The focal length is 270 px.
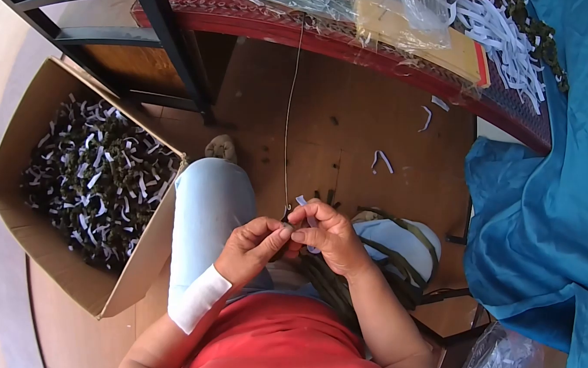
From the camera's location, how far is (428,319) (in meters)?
0.995

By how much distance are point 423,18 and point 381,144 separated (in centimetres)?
61.2

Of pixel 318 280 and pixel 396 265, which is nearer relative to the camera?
pixel 396 265

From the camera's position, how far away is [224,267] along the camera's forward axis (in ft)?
1.023

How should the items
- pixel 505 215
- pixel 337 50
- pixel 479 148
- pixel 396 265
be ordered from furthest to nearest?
pixel 479 148, pixel 505 215, pixel 396 265, pixel 337 50

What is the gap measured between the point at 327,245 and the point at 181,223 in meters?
0.220

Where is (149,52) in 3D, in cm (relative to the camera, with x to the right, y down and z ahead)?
(-26.9, -25.0, 40.9)

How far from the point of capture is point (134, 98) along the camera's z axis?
681mm

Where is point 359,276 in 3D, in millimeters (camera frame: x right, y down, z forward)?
(89, 124, 340)

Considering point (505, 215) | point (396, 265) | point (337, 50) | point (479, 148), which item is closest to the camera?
point (337, 50)

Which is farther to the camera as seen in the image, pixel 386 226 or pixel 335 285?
pixel 386 226

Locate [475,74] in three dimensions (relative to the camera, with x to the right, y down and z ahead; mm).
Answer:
(296, -175, 333)

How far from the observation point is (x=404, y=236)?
0.454 meters

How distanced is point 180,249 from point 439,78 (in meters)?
0.477

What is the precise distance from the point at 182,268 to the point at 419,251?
1.320 ft

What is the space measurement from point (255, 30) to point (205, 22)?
0.232 ft

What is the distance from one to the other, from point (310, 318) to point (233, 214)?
188 millimetres

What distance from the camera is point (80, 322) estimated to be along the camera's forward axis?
0.644 m

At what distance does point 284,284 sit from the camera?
0.571 m

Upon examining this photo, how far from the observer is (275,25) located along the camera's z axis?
30.4 cm

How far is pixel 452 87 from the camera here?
1.125 ft

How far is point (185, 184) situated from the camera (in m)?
0.384

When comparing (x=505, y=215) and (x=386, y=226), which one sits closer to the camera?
(x=386, y=226)
